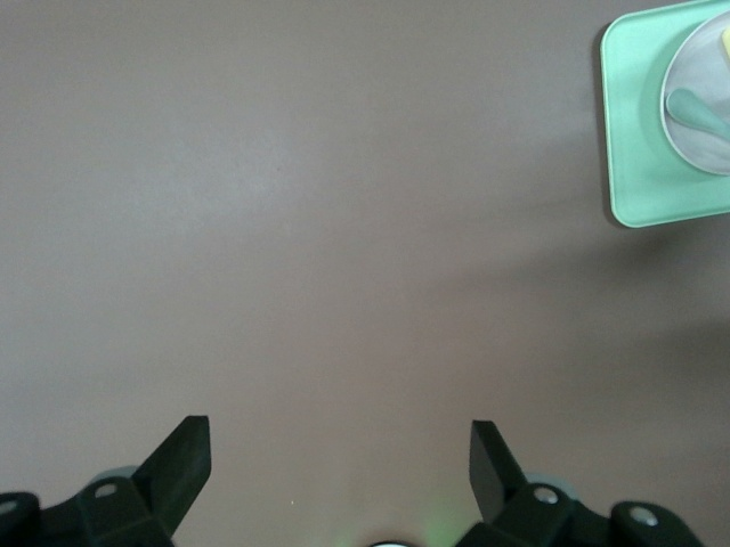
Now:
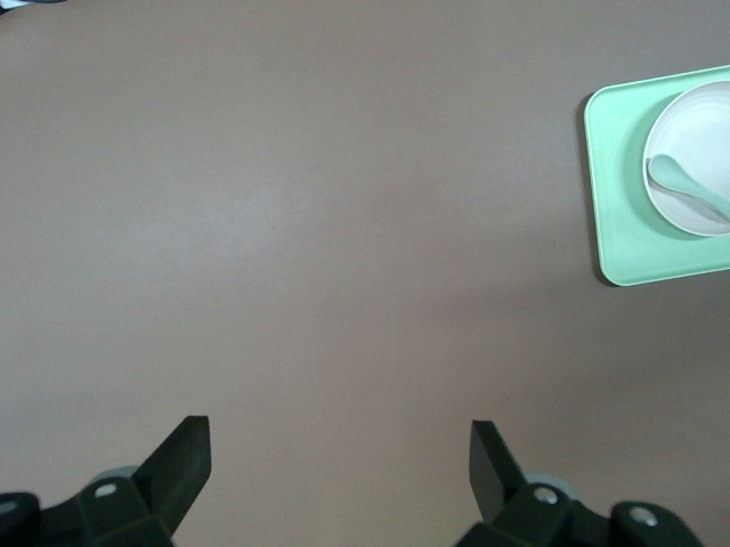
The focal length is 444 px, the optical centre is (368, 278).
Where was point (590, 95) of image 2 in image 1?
[608, 24]
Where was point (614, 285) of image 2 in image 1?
[625, 227]
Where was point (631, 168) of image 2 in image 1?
[648, 103]
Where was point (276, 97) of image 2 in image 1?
[279, 31]
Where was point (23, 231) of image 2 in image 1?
[26, 175]
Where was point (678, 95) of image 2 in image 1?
[701, 23]
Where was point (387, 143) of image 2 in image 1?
[394, 79]
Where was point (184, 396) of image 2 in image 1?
[193, 339]
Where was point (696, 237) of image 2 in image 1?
[712, 176]
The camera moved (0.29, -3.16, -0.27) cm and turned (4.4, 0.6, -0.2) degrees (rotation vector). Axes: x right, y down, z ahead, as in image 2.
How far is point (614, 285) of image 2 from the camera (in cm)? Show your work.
In image 1: (625, 227)
Lens distortion: small
With the camera's turn undone = (625, 227) rotated by (-4.4, -0.6, 0.2) degrees = (617, 262)
Parallax in y = 262 - 285 = -23 px
Pixels from centre = 262 - 278 = -16 px
Depth = (focal length * move down - pixels from centre * move ahead) / parallax = (444 * (-3.16) - (-16) * (-0.27)) / (-23) = (-1403.04 - 4.32) / (-23) = -1407.36 / (-23) = 61.2 cm
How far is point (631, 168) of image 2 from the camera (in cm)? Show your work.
In image 1: (648, 103)
Lens distortion: small
With the camera's turn undone = (648, 103) rotated by (-4.4, -0.6, 0.2) degrees = (635, 143)
Parallax in y = 143 - 168 = -25 px
Pixels from centre = 143 - 278 = -135 px
Depth = (focal length * move down - pixels from centre * move ahead) / parallax = (444 * (-3.16) - (-135) * (-0.27)) / (-25) = (-1403.04 - 36.45) / (-25) = -1439.49 / (-25) = 57.6 cm
